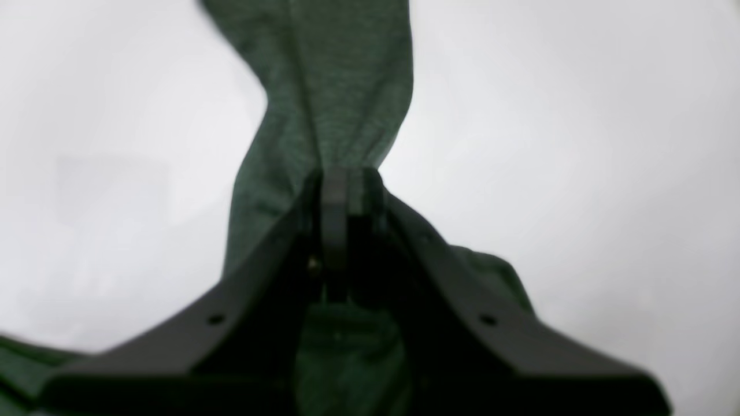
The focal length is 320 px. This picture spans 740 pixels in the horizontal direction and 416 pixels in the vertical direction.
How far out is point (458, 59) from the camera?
157 millimetres

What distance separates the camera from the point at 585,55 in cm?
16.2

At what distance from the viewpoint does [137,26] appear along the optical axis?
143 millimetres

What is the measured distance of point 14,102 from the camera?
146mm

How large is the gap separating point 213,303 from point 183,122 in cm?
11.5

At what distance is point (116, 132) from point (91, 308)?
0.09 meters

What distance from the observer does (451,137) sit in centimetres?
15.8

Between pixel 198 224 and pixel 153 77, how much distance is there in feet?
0.23

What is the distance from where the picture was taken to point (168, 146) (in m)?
0.15

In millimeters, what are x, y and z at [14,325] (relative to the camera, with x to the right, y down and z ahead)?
(-173, 57, 150)

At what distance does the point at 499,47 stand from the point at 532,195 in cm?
7.6

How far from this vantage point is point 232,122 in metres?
0.15

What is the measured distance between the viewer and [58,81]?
14.5cm

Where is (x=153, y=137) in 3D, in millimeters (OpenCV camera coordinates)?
(-100, -33, 146)

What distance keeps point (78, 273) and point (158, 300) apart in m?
0.04

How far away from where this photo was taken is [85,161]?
0.483 feet

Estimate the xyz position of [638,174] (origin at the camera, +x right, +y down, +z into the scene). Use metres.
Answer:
(0.141, -0.018, 0.164)

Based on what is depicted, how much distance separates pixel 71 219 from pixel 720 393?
0.35 m
